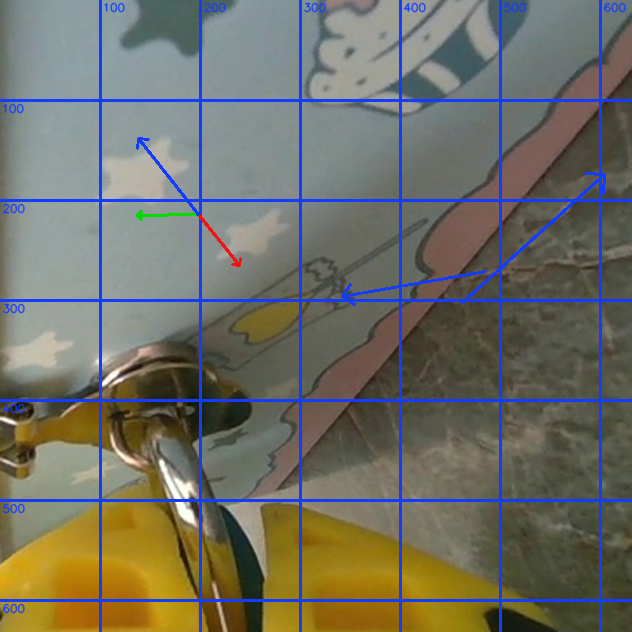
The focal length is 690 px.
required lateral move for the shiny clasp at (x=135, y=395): Left
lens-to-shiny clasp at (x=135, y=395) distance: 7.0 cm
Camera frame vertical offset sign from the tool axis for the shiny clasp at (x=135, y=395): Up
